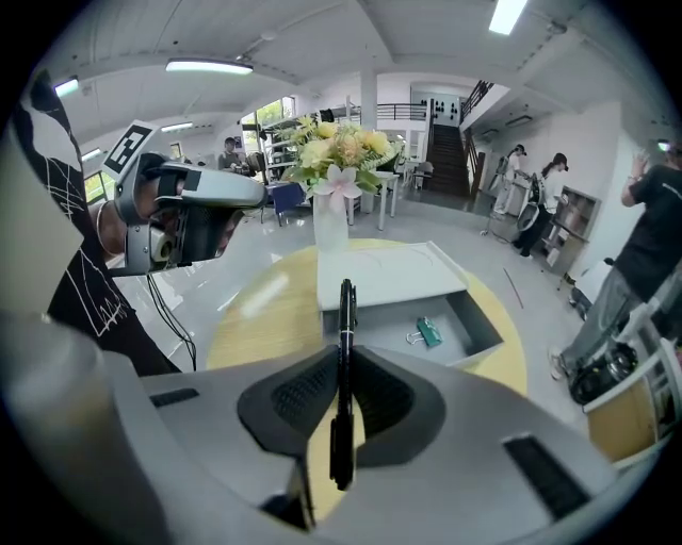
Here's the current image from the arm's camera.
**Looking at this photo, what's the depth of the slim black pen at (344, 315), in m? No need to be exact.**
0.12

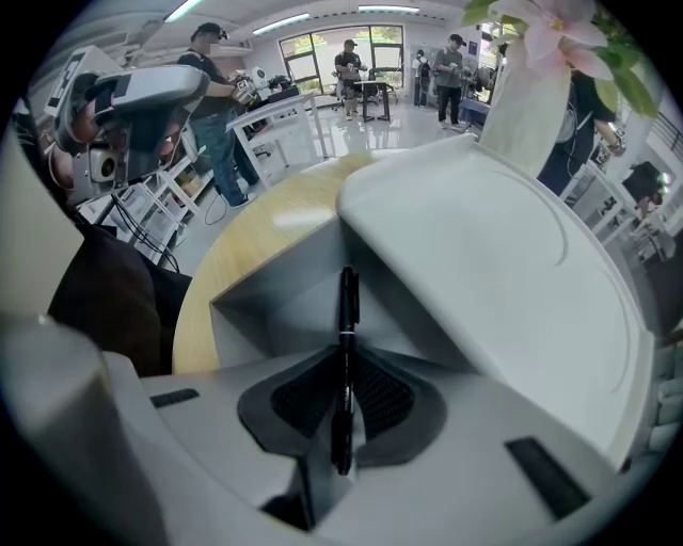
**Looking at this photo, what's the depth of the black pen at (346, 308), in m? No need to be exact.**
0.12

